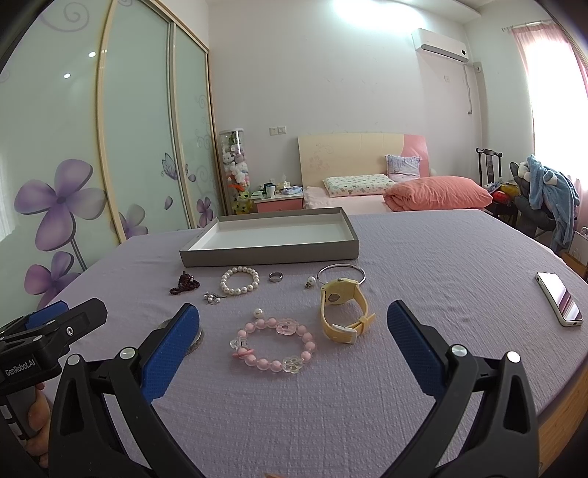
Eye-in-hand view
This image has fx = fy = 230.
Operator: What distance separates the spot at 185,364 from the camera? No need to be exact. Tell me briefly.
Robot: 8 inches.
Operator: What distance separates the spot at 458,256 from the camera? No need to be exact. Tell me briefly.
Robot: 13 inches.
Operator: What distance separates the spot at 233,189 from the camera? No need to be exact. Tell me briefly.
Robot: 88 inches.
Operator: What distance separates the spot at 167,345 from the camera? No need to be exact. Tell me briefly.
Robot: 3 inches.
Operator: What distance separates the spot at 472,341 from the camera? No need to be exact. Tell me briefly.
Robot: 7 inches.
Operator: What distance separates the spot at 386,134 from the camera? No need to be exact. Tell me briefly.
Robot: 84 inches.
